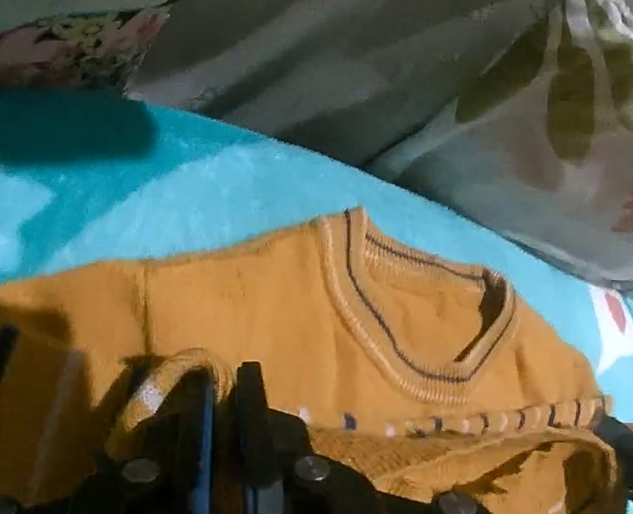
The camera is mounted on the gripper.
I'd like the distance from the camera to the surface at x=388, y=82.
Approx. 245 mm
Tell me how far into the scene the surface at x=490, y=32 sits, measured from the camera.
Approx. 187 mm
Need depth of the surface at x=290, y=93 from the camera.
Approx. 263 mm
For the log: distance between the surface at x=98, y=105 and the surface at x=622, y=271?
Approx. 443 mm
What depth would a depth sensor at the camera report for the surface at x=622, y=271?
Approx. 376 mm
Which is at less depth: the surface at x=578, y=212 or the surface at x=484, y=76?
The surface at x=484, y=76
